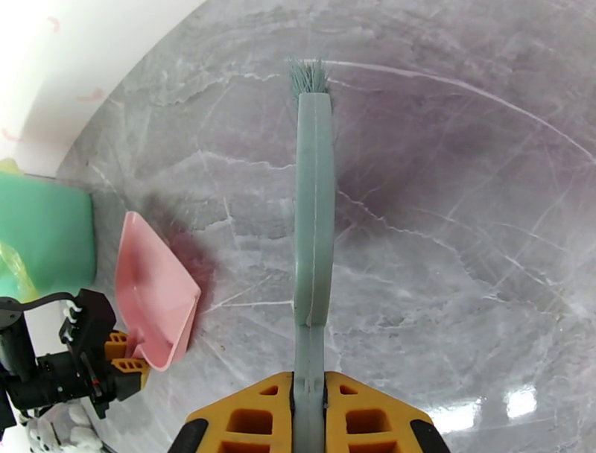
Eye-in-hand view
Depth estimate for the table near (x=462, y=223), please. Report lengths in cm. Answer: Looks like 18 cm.
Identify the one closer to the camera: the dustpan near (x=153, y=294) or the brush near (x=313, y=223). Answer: That would be the brush.
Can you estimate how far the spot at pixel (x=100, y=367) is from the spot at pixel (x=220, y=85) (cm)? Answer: That's roughly 33 cm.
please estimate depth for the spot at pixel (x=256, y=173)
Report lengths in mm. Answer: The camera is 263 mm from the spot at pixel (x=256, y=173).
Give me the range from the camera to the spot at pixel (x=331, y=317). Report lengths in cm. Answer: About 22 cm from the camera.
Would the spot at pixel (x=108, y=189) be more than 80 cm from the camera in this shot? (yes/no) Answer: no
